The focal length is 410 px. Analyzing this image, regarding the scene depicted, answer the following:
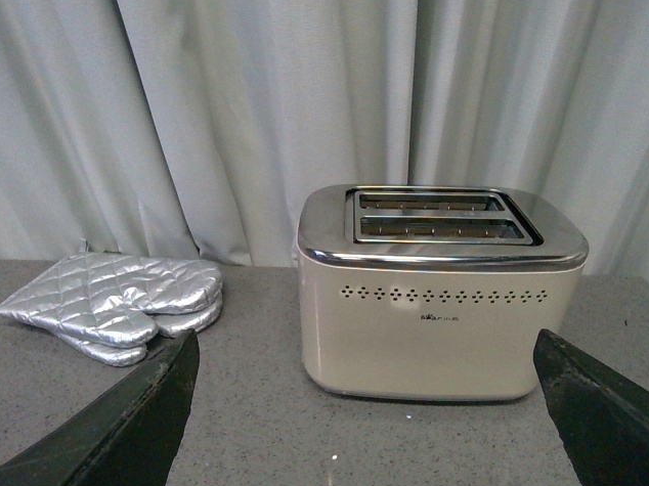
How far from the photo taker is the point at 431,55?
1.604 ft

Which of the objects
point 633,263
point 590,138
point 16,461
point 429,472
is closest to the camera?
point 16,461

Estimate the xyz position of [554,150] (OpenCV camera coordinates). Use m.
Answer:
(0.324, -0.130, 0.572)

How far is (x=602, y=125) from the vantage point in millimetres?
523

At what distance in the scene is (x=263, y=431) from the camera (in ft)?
1.261

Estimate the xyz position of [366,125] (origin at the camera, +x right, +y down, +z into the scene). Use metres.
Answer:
(0.055, -0.153, 0.531)

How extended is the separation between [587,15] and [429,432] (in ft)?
1.592

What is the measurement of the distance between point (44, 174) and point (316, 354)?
0.475m

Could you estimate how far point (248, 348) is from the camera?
48.1 cm

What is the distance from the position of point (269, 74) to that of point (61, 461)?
0.484 meters

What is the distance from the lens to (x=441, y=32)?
46.9cm

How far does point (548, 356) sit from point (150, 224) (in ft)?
1.941

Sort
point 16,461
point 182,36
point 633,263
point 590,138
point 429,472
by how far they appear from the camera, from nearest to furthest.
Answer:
point 16,461, point 429,472, point 182,36, point 590,138, point 633,263

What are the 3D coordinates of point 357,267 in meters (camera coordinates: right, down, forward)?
(0.026, 0.019, 0.322)

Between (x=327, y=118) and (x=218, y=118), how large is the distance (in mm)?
147

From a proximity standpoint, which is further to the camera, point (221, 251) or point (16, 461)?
point (221, 251)

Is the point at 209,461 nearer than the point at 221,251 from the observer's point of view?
Yes

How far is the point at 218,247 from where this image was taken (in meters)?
0.611

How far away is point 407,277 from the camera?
1.060 feet

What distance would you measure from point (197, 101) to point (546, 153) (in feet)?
1.531

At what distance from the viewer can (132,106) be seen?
1.661ft

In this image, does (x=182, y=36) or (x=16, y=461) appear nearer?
(x=16, y=461)

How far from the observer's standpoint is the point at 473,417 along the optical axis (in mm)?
394
